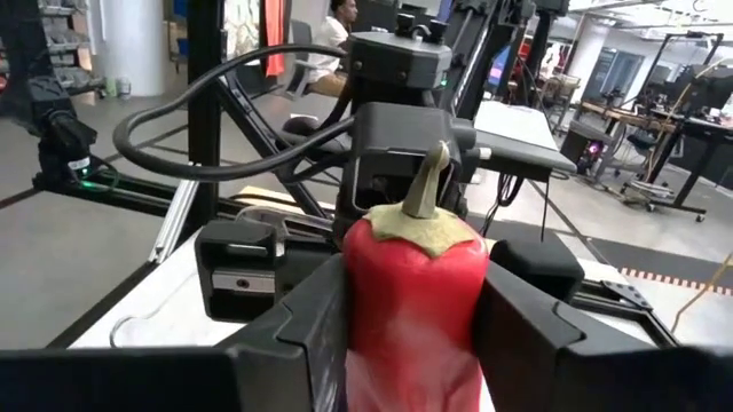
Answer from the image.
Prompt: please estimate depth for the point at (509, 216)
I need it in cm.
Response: 287.1 cm

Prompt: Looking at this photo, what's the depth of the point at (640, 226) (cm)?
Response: 336.8 cm

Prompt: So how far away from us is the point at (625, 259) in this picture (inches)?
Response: 106.8 in

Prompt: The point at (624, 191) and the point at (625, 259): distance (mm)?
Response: 1679 mm

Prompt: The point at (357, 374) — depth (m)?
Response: 0.099 m

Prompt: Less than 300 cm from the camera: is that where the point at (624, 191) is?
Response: No

